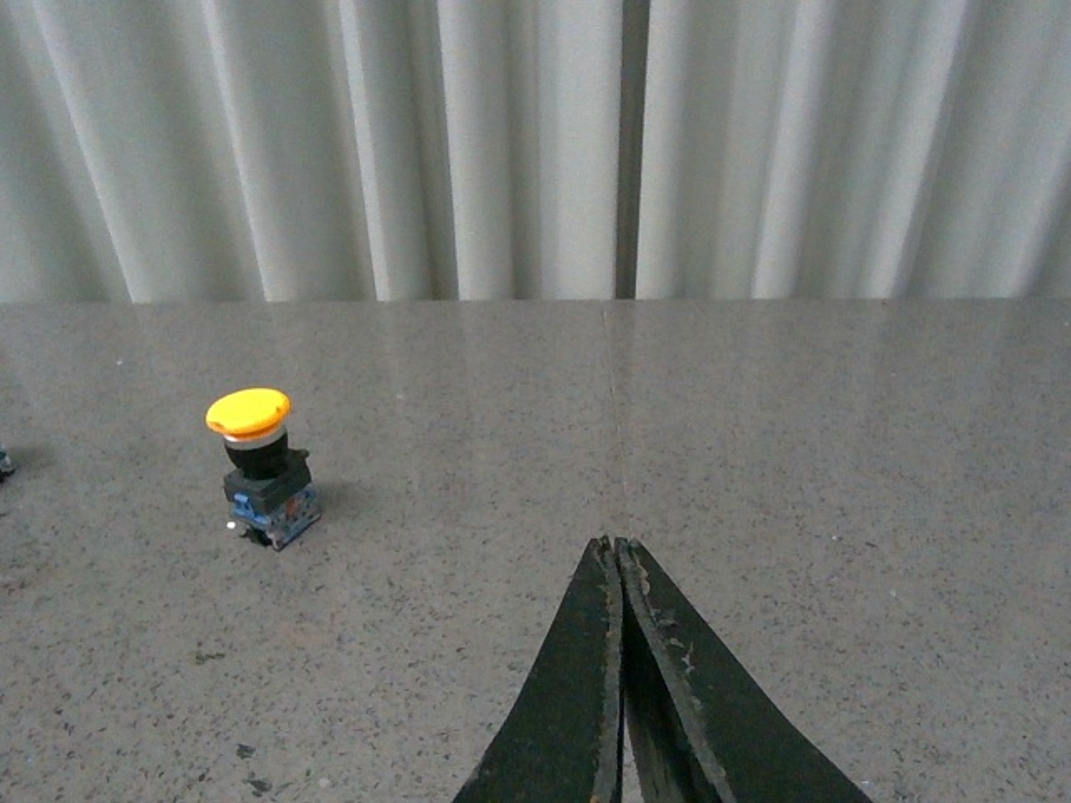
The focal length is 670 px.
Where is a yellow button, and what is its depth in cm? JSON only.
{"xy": [246, 414], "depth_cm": 31.3}
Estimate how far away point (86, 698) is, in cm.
26.8
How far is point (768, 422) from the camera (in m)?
0.452
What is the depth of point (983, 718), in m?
0.257
